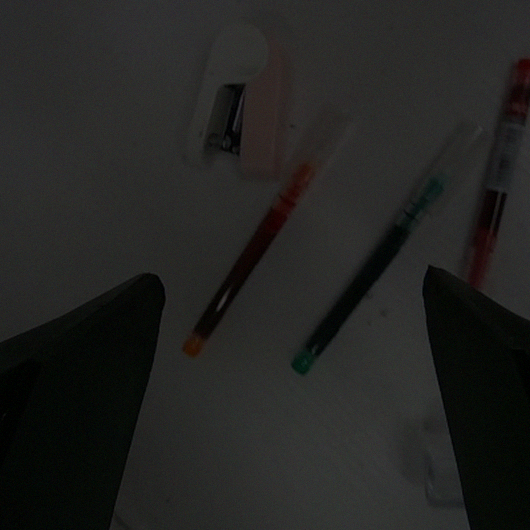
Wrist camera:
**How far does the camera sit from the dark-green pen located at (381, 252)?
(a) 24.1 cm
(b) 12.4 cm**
(a)

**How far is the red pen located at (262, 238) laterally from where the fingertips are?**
Left by 1.7 cm

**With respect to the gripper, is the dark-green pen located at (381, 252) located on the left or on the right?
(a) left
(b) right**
(b)

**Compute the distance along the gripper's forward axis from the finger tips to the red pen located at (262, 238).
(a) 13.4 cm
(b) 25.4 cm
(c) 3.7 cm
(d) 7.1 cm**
(d)

